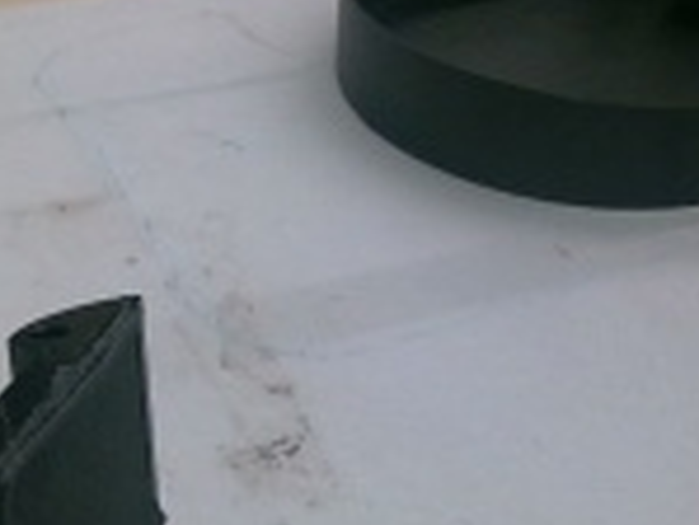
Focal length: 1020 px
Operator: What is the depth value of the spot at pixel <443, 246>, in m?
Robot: 0.260
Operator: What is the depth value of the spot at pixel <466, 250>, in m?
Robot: 0.257
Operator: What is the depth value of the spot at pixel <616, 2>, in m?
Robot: 0.388
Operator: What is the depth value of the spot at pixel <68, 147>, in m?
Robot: 0.291
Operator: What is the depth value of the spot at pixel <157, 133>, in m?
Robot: 0.300
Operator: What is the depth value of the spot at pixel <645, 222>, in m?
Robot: 0.271
